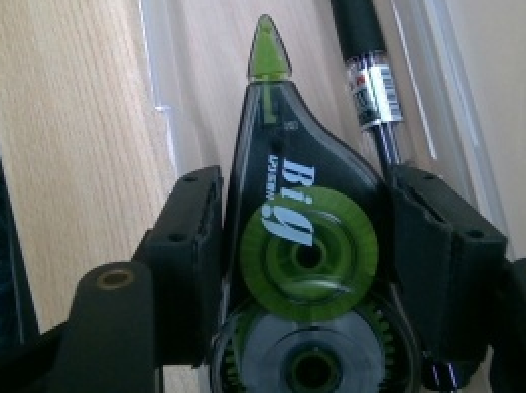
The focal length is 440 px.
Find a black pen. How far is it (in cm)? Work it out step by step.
Pixel: (355, 19)
Edge pixels: (343, 55), (384, 45)
Apparent size = sqrt((384 - 343)^2 + (55 - 45)^2) = 42 px
Real size: about 1.1 cm
Distance from the camera = focal length * real size / apparent size = 440 * 1.1 / 42 = 11.5 cm
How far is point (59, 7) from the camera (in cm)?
14.2
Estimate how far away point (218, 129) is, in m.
0.130
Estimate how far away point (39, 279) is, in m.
0.132
